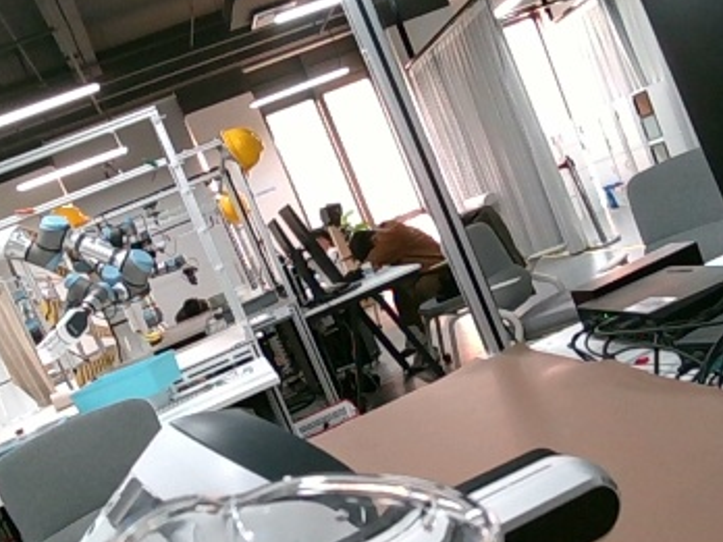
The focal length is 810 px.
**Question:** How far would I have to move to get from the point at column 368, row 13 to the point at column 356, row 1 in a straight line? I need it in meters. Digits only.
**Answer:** 0.03

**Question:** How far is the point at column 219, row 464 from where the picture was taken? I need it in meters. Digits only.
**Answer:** 0.23

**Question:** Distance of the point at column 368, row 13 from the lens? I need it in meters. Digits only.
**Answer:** 1.36

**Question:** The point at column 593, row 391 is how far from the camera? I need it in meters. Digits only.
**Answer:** 1.00

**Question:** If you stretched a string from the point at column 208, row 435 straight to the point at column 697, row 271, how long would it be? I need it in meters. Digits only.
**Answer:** 1.13

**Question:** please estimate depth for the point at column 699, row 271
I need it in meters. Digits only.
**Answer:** 1.21

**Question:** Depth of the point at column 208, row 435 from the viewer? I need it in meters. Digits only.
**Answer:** 0.24

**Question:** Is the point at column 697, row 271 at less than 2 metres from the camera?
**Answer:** Yes

